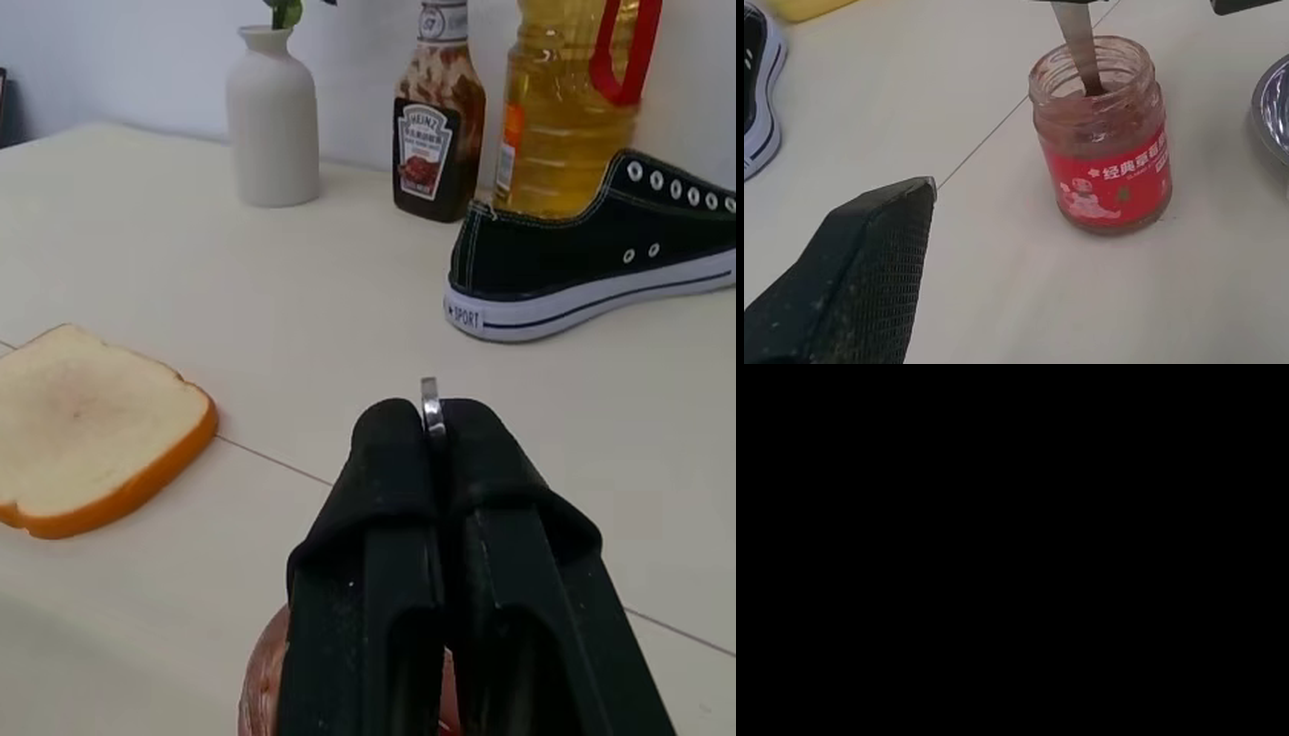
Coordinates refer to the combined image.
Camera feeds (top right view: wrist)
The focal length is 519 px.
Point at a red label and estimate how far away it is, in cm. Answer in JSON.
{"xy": [1102, 157], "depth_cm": 21.0}
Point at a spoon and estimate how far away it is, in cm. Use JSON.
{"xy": [1080, 44], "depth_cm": 20.8}
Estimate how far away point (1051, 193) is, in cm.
27.6
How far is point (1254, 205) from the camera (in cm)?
24.4
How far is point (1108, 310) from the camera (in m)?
0.217
